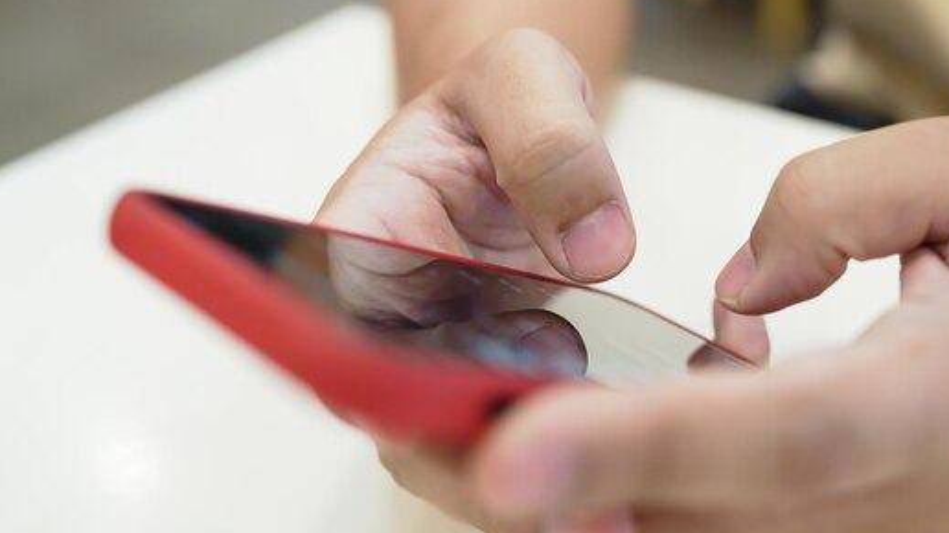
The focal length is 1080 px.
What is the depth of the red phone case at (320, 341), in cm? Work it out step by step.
Endpoints: (123, 193), (491, 424)
Actual size ≈ 6.4 cm
Apparent size = √((491 - 123)² + (424 - 193)²) = 434 px
Distance = focal length × actual size / apparent size = 1080 × 6.4 / 434 = 15.9 cm
